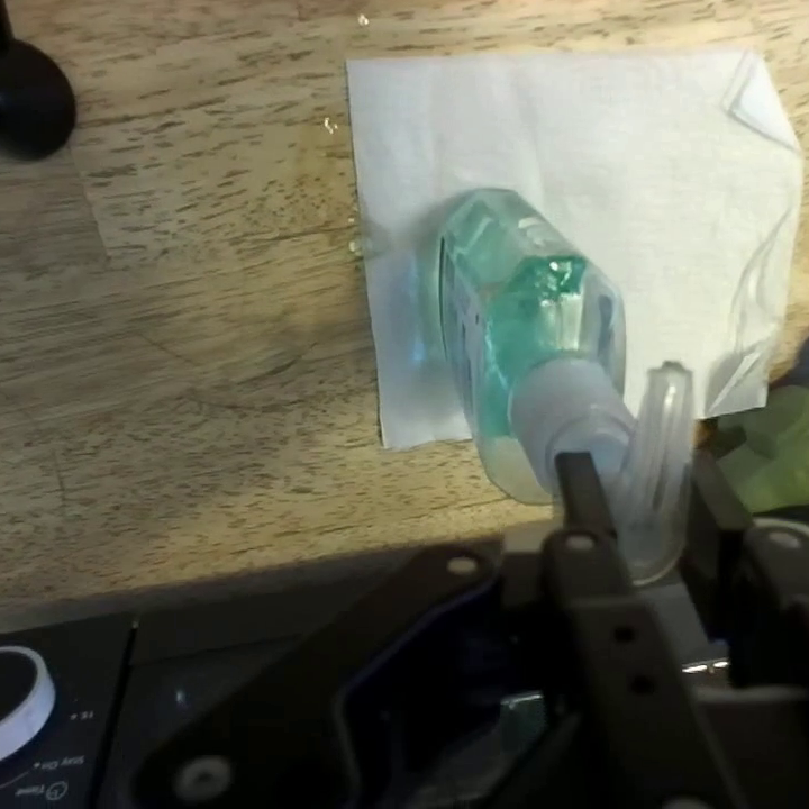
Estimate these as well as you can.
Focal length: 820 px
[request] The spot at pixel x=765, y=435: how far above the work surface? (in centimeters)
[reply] 3.8
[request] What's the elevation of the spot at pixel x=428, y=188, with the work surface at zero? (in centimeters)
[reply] 0.0
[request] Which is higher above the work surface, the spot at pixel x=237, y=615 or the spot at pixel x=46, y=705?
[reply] spot at pixel x=46, y=705
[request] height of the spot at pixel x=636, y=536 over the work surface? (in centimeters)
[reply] 17.4
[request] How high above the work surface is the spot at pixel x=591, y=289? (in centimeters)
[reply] 10.8
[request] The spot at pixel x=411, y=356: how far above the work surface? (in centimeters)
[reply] 0.0
